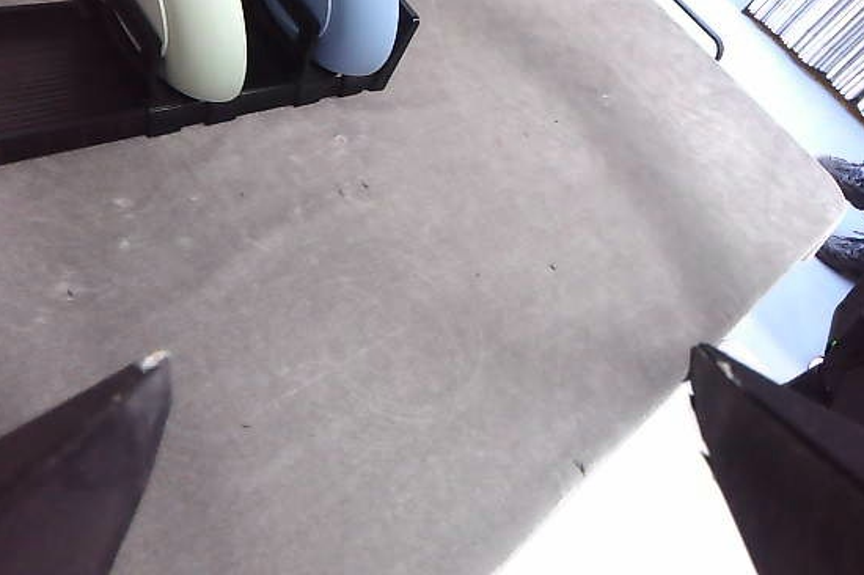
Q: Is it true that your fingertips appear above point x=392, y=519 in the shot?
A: Yes
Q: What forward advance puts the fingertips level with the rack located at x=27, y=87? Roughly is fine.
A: 35 centimetres
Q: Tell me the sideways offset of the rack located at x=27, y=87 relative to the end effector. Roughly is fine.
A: Left by 26 centimetres
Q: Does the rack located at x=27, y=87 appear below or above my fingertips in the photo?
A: Above
